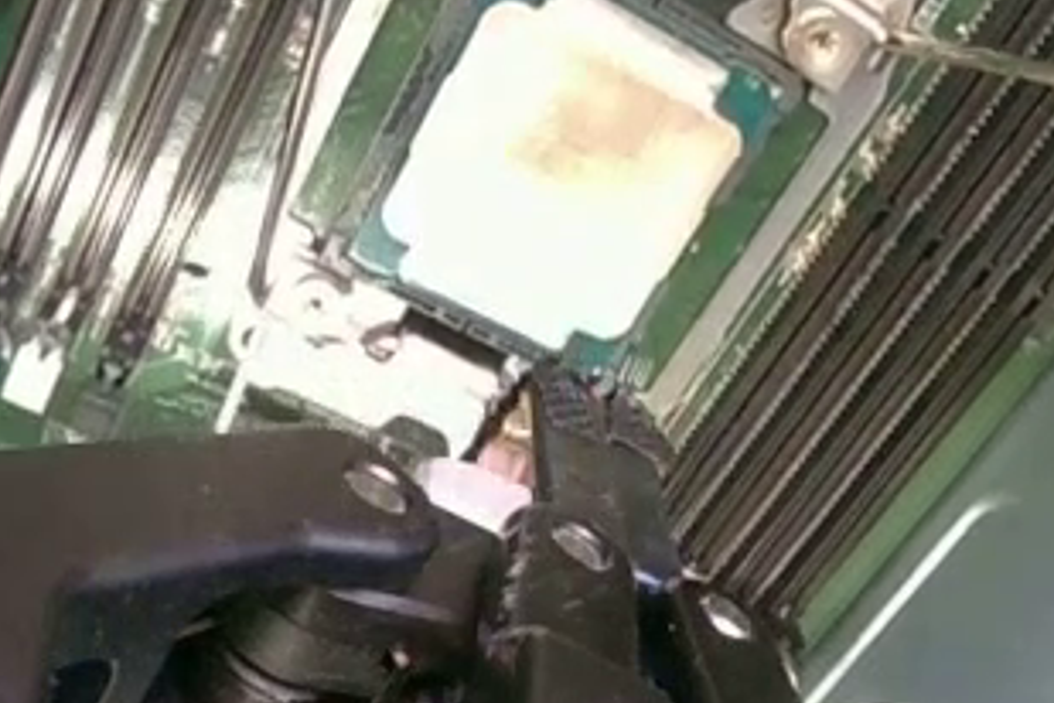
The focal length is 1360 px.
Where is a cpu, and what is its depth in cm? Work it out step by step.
Position in the image: (564, 162)
Edges: (479, 313), (645, 26)
Apparent span = sqrt((645 - 479)^2 + (313 - 26)^2) = 332 px
Physical span ≈ 4.8 cm
Distance from the camera = focal length * physical span / apparent span = 1360 * 4.8 / 332 = 19.7 cm
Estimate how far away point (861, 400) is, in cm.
22.6
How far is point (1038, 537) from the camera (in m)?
0.216
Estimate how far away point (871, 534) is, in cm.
24.1
